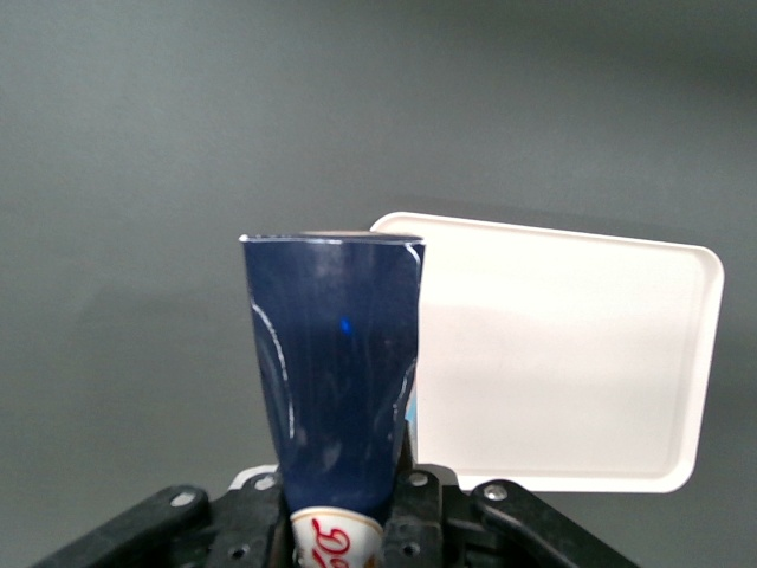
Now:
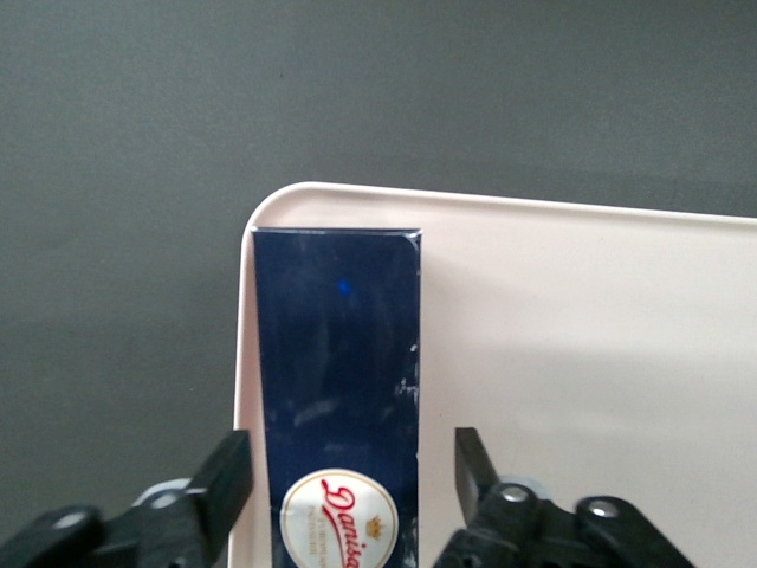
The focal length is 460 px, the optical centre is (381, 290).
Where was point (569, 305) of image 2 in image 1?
[527, 280]
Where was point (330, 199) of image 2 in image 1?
[409, 222]
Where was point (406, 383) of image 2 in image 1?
moved
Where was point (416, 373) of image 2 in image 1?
moved
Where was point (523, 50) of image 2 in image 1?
[506, 148]
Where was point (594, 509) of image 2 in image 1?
on the gripper
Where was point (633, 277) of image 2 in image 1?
[559, 266]
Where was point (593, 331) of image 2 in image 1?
[539, 294]
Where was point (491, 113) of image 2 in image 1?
[490, 179]
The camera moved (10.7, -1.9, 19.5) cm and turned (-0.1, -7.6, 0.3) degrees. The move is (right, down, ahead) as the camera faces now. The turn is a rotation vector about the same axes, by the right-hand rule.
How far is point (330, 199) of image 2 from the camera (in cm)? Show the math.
Match in image 1: (409, 222)
Lens distortion: small
Without the rotation = (409, 222) rotated by (0.1, 7.6, -0.3) degrees = (471, 220)
Shift in x = 471 - 330 = 141 px
Pixels from centre = 471 - 381 = 90 px
Depth = (focal length * move right - pixels from centre * move ahead) / shift = (460 * 10.7 - 90 * 19.5) / 141 = (4922 - 1755) / 141 = 3167 / 141 = 22.5 cm
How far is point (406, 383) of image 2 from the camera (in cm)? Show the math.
Match in image 1: it moved, so can't triangulate
Estimated depth ≈ 14.4 cm
